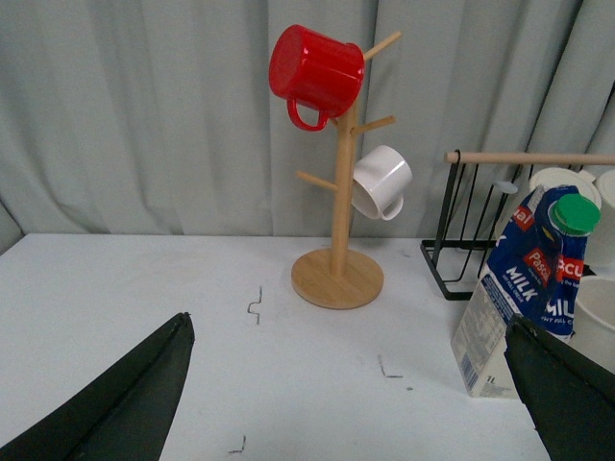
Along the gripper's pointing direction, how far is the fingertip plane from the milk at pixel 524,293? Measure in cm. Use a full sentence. Ignoring sideways offset, the milk at pixel 524,293 is ahead of the fingertips along the gripper's pointing direction by 18.5 centimeters.
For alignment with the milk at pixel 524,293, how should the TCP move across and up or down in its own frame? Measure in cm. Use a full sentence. It's 18.1 centimeters to the right and 14.0 centimeters down in the gripper's frame.
